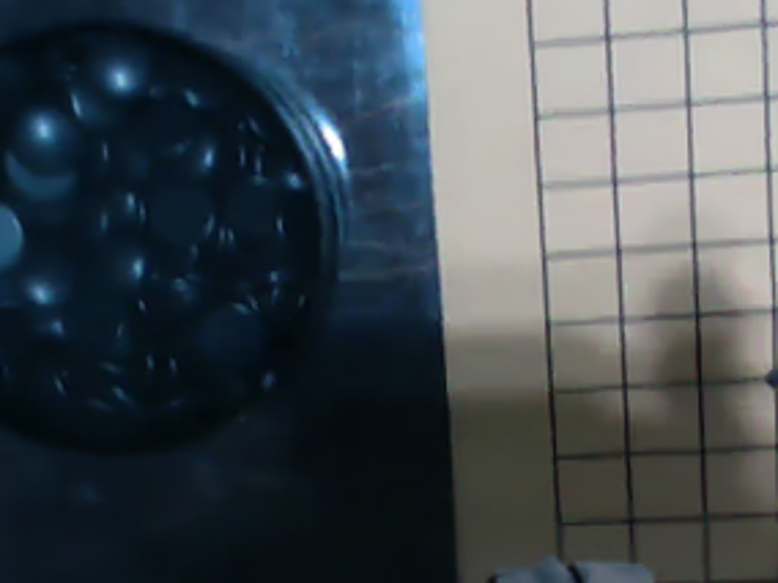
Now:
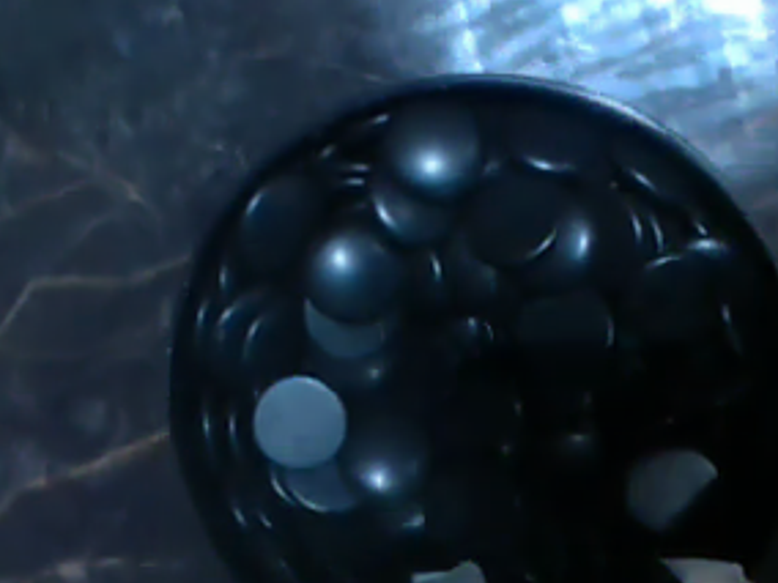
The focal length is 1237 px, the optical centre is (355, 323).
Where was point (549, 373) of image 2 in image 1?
[167, 241]
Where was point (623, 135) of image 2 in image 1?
[250, 97]
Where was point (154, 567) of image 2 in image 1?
out of view
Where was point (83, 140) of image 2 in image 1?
out of view
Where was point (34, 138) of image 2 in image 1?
out of view
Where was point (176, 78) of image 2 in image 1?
out of view
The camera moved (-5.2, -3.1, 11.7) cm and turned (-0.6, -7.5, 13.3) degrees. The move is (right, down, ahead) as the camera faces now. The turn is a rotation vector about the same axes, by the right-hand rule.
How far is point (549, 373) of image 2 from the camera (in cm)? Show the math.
Same point in image 1: (167, 241)
Lens distortion: small
Without the rotation = (167, 241) rotated by (0.6, 7.5, -13.3) degrees = (314, 255)
Shift in x = 314 - 549 = -235 px
Pixels from centre = 314 - 355 = -41 px
Depth = (focal length × move right - pixels from centre × move ahead) / shift = (1237 × (-5.2) - (-41) × 11.7) / (-235) = (-6432.4 - (-479.7)) / (-235) = -5952.7 / (-235) = 25.3 cm
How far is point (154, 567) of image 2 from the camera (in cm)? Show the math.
Same point in image 1: out of view, so can't triangulate
Estimated depth ≈ 32.3 cm
